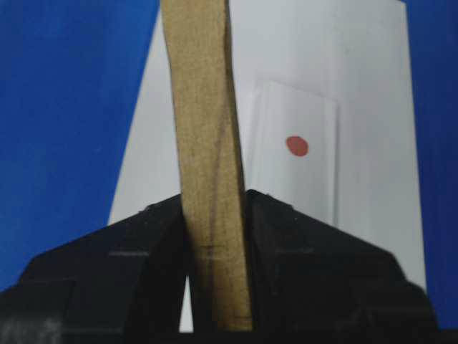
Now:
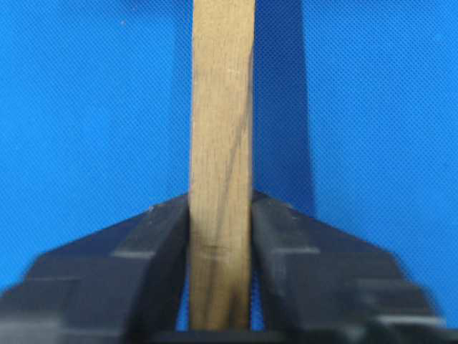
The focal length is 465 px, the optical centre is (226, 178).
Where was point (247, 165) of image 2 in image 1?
moved
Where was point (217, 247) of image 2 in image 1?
moved
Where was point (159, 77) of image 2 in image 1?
out of view
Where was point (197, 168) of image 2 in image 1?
moved
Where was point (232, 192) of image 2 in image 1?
moved
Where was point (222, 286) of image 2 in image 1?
moved
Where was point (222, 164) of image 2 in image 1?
moved
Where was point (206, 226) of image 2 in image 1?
moved
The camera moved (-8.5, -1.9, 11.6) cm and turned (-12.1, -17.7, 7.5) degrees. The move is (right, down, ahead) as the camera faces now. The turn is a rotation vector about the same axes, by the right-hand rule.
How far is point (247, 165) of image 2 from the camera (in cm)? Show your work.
In image 1: it moved, so can't triangulate
Depth ≈ 12.9 cm
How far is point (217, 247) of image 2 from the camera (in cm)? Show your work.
In image 1: it moved, so can't triangulate
Depth ≈ 12.7 cm
